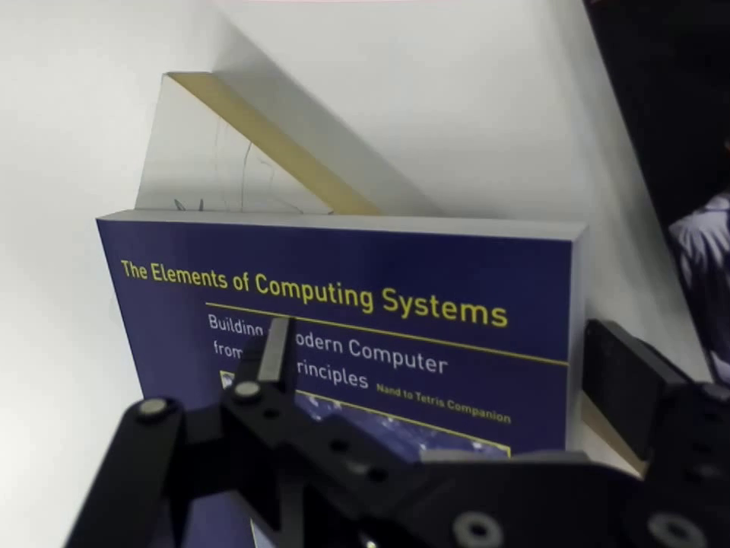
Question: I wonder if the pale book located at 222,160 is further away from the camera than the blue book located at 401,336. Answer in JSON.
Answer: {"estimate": true}

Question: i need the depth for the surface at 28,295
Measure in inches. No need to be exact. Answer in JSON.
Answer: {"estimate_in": 15}

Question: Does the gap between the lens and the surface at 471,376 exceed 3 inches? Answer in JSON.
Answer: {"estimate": true}

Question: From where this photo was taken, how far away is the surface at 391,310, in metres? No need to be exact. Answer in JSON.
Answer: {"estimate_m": 0.16}

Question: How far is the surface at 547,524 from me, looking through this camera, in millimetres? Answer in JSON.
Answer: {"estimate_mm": 77}

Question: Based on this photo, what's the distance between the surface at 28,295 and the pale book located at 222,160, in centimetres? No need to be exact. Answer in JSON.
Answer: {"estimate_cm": 27}

